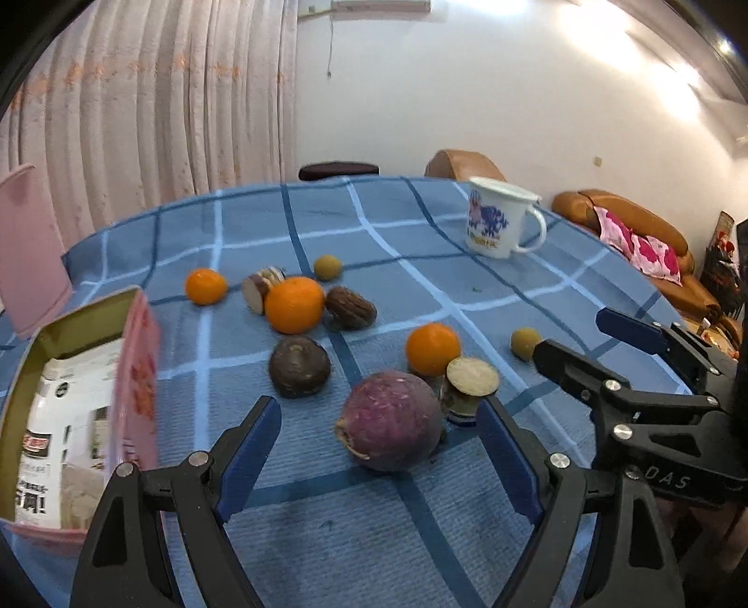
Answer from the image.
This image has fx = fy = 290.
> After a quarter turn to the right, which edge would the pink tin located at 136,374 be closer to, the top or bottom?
top
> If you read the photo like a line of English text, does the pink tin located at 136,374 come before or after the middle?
before
